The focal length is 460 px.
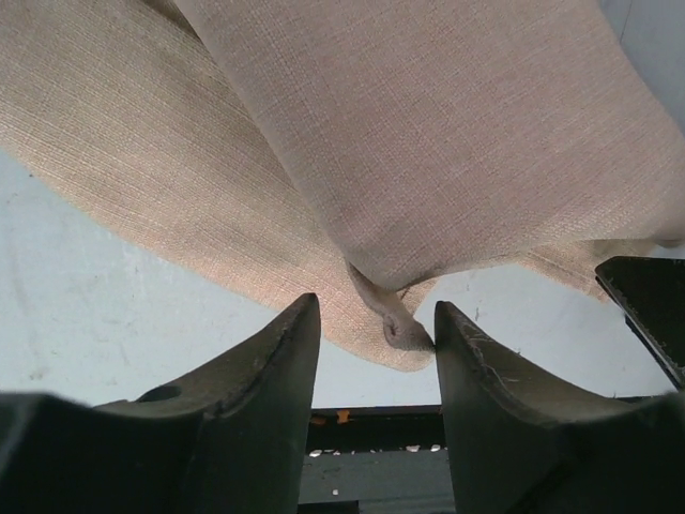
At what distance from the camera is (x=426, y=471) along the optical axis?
10.28 inches

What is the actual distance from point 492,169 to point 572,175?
1.04 inches

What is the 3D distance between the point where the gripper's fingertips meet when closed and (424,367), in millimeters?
95

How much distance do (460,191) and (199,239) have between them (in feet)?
0.361

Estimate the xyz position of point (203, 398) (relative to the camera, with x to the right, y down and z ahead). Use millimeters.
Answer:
(-22, 23, 75)

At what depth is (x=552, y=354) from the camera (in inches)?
9.36

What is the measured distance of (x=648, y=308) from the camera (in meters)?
0.174

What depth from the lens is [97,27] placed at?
0.501 feet

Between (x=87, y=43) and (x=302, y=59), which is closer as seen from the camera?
(x=302, y=59)

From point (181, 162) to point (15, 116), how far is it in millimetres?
52

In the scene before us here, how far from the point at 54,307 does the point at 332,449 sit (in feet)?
0.483

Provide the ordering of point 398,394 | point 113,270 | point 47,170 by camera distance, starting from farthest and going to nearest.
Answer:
point 398,394 → point 113,270 → point 47,170

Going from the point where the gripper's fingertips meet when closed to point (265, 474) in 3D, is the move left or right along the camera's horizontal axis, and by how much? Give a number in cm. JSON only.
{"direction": "left", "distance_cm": 2.5}

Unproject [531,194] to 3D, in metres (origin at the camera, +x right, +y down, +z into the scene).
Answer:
(0.053, -0.017, 0.124)

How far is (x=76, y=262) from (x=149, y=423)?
164 mm

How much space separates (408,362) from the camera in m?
0.224

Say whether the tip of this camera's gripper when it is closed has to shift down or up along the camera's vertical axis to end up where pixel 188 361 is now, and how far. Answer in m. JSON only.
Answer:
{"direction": "down", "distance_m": 0.028}

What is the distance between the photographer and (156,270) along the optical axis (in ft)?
0.625

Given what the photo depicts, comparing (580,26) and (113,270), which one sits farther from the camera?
(113,270)

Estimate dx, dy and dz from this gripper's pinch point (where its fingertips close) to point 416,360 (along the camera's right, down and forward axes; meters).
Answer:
(0.027, 0.032, 0.074)

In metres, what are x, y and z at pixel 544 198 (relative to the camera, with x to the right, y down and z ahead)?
(0.057, -0.016, 0.125)

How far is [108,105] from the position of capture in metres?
0.163

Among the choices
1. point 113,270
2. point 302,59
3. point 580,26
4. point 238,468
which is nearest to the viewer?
point 238,468

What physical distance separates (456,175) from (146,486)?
98mm

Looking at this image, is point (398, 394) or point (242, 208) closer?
point (242, 208)

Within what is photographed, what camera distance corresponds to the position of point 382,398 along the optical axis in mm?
235

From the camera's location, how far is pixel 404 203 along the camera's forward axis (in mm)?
118
